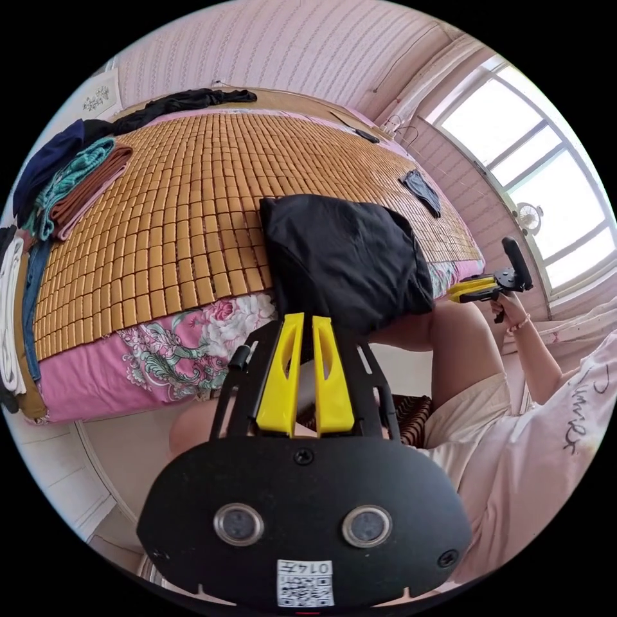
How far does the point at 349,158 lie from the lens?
1.963 feet

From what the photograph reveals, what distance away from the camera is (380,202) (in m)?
0.542

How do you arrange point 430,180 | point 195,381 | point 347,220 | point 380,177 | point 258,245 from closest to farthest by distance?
point 195,381 → point 258,245 → point 347,220 → point 380,177 → point 430,180

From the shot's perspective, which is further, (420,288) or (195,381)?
(420,288)

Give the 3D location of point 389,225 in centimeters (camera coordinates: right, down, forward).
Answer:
(23.1, -26.1, 46.1)

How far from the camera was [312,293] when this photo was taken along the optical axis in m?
0.314

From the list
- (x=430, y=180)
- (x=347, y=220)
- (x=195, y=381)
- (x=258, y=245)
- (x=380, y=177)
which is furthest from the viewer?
(x=430, y=180)

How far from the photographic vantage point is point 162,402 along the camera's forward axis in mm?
223

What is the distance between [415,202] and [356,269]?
2.171ft

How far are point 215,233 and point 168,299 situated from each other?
14.8 cm

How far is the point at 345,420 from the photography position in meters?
0.062

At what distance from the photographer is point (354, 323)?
0.363 metres

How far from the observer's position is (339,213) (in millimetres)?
407

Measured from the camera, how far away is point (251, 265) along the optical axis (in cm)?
30.2

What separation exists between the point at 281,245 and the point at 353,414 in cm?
30.0

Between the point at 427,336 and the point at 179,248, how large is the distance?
2.174 feet

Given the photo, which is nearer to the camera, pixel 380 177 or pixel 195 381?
pixel 195 381

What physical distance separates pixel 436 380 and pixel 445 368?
0.053 m

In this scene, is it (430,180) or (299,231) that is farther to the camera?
(430,180)

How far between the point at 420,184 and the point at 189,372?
1295 millimetres

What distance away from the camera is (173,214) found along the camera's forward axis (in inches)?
10.51

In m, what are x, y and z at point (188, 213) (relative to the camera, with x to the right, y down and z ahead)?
(-0.245, -0.203, 0.281)

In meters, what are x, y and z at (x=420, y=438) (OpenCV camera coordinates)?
(0.276, 0.311, 0.343)
